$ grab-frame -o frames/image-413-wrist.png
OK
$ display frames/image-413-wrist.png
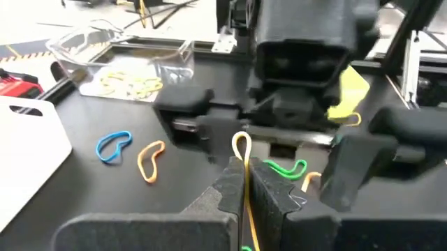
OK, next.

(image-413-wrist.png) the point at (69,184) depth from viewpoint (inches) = 12.5
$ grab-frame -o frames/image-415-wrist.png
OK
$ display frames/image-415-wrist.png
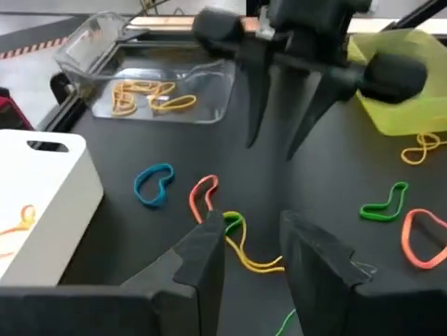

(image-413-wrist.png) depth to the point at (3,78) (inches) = 52.6
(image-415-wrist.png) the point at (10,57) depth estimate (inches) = 96.9
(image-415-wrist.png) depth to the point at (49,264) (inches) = 11.6
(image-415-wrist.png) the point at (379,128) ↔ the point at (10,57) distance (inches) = 116.2
